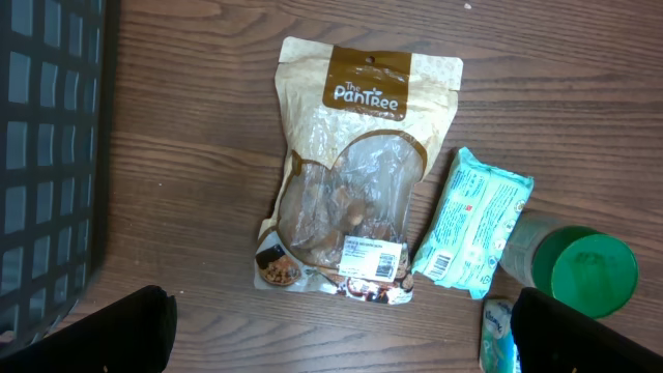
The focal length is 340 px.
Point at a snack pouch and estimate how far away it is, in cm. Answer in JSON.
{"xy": [369, 102], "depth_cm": 27.8}
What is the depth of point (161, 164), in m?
0.31
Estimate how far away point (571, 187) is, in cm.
32.3
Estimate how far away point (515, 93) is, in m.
0.31
